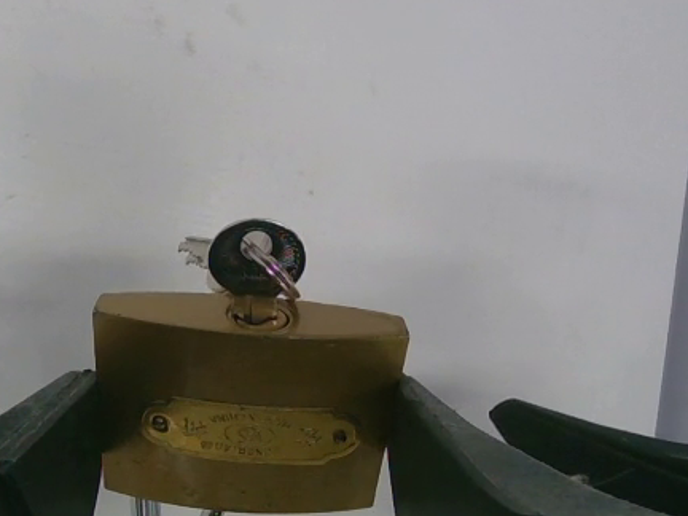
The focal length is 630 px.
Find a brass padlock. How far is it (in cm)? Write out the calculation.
Location: (250, 400)
Opposite edges: (97, 366), (402, 366)
Size in pixels = 402 - 97 = 305 px
True size: about 6.6 cm
Distance from the camera = focal length * true size / size in pixels = 630 * 6.6 / 305 = 13.6 cm
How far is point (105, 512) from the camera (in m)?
0.29
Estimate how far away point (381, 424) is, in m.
0.14
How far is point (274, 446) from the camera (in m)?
0.14
